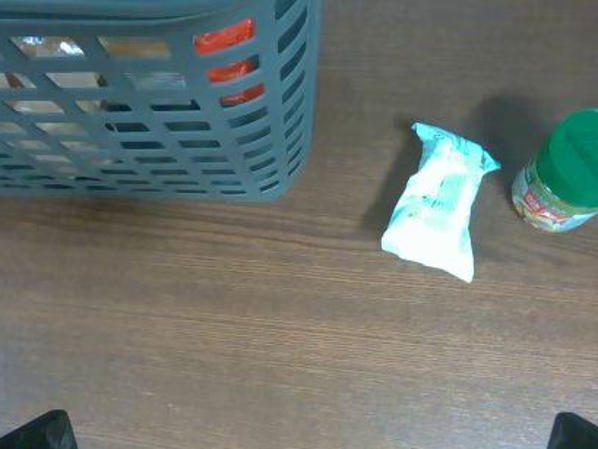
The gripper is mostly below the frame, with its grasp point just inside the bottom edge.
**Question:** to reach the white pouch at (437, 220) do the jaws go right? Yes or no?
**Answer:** Yes

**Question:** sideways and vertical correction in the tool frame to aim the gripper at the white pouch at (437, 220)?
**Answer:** 9.5 cm right / 5.1 cm down

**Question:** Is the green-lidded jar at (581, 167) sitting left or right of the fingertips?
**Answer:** Right

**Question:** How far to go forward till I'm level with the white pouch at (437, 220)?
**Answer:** 27.6 cm

